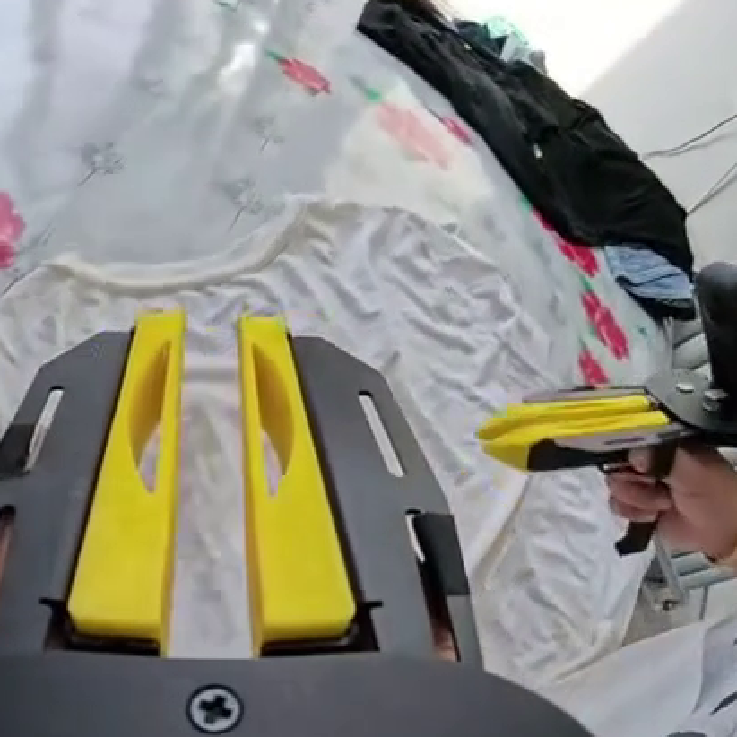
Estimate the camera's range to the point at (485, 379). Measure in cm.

46.6 cm

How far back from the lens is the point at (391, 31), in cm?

82.6 cm

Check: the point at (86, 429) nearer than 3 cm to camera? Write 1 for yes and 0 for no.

0

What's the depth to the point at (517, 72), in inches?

41.6 in

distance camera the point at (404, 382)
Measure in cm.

38.8 cm

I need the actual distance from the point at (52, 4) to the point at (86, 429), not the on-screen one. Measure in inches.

20.7 in

